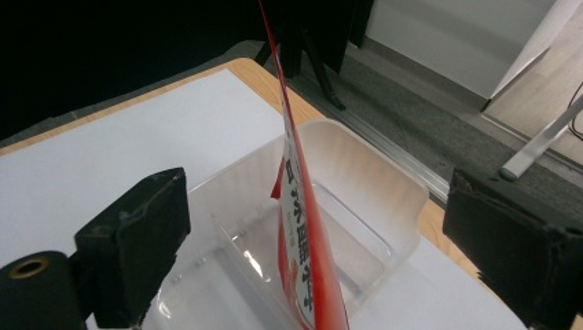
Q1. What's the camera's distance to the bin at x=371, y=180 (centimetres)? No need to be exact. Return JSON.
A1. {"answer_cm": 28}

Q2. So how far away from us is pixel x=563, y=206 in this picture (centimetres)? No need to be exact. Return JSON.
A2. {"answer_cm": 112}

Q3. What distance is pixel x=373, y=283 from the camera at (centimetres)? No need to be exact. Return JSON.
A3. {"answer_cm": 26}

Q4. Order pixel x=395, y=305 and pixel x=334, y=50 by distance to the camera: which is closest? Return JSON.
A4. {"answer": "pixel x=395, y=305"}

